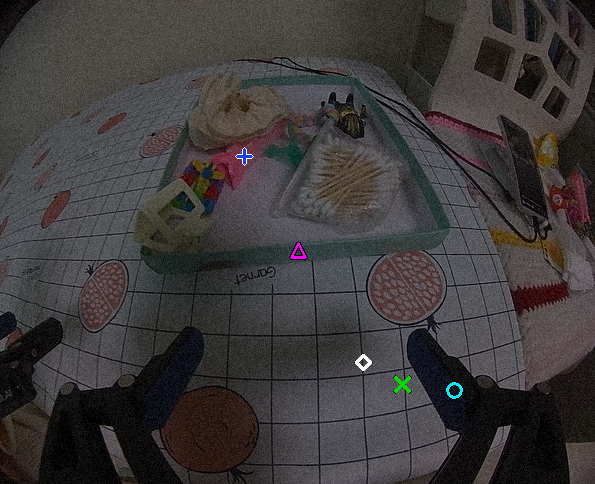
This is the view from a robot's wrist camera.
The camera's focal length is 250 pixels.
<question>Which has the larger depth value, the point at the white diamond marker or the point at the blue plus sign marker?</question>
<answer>The farther one is the point at the blue plus sign marker.</answer>
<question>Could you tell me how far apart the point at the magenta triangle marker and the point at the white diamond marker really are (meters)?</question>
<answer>I'd say 0.087 m.</answer>
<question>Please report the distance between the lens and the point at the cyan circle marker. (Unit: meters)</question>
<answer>It's roughly 0.058 m from the lens.</answer>
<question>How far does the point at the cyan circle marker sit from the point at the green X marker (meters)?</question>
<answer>approx 0.089 m</answer>
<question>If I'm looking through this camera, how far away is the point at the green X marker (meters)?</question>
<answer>0.132 m, roughly.</answer>
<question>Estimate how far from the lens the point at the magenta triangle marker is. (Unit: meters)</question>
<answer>Maybe 0.167 m.</answer>
